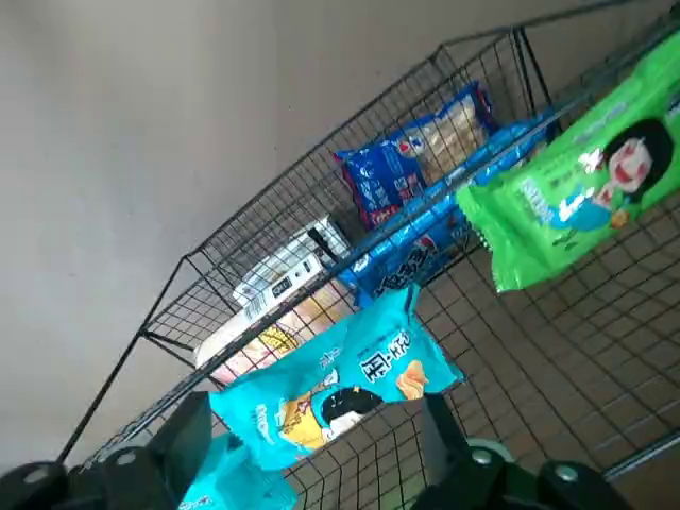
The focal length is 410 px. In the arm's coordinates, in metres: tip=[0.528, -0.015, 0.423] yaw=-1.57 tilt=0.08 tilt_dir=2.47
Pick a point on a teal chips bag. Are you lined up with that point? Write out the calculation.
Teal chips bag: pixel (341, 388)
Where the gripper would land: (328, 355)
Gap right in the image ≈ 0.007 m
Gap up in the image ≈ -0.007 m
Image right, in the arm's axes = (cos(yaw), sin(yaw)) = (cos(-1.57), sin(-1.57)) = (0.001, -1.000)
Image up, in the arm's axes = (-sin(yaw), cos(yaw)) = (1.000, 0.001)
Move = gap right * image right + gap up * image up = 0.007 * (0.001, -1.000) + (-0.007) * (1.000, 0.001) = (-0.007, -0.007) m
New position = tip + move = (0.528, -0.015) + (-0.007, -0.007) = (0.521, -0.022) m
Length of the move = sqrt((-0.007)^2 + (-0.007)^2) = 0.010 m
Lined up (within 0.02 m)? 0.010 < 0.02, so yes
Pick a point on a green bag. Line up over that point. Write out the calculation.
Green bag: pixel (580, 192)
Where the gripper would land: (328, 355)
Gap right in the image ≈ 0.102 m
Gap up in the image ≈ 0.076 m
Image right, in the arm's axes = (cos(yaw), sin(yaw)) = (cos(-1.57), sin(-1.57)) = (0.001, -1.000)
Image up, in the arm's axes = (-sin(yaw), cos(yaw)) = (1.000, 0.001)
Move = gap right * image right + gap up * image up = 0.102 * (0.001, -1.000) + 0.076 * (1.000, 0.001) = (0.076, -0.102) m
New position = tip + move = (0.528, -0.015) + (0.076, -0.102) = (0.604, -0.117) m
Length of the move = sqrt(0.076^2 + (-0.102)^2) = 0.127 m
Already lined up (within 0.02 m)? 0.127 >= 0.02, so no
